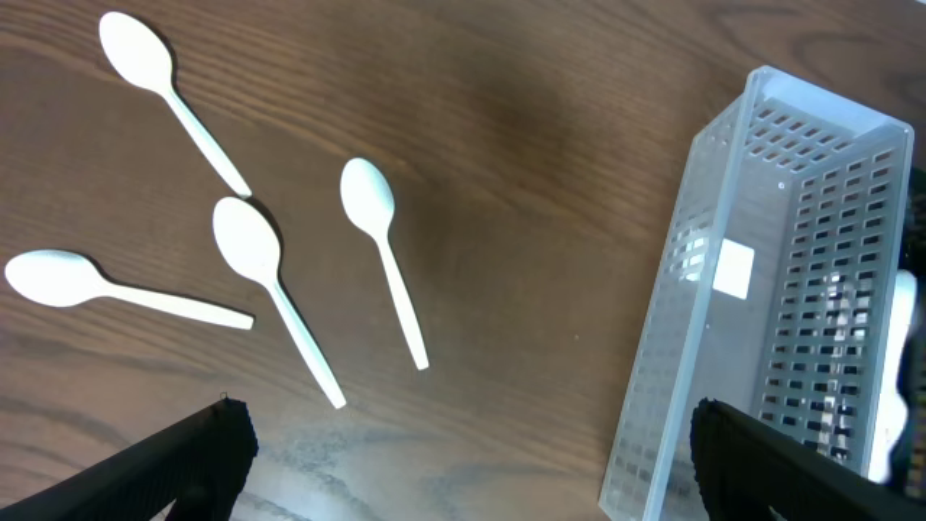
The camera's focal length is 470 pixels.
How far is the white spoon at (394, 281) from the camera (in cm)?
36.1
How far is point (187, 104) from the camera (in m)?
0.355
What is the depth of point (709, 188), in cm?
34.4
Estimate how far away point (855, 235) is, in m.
0.339
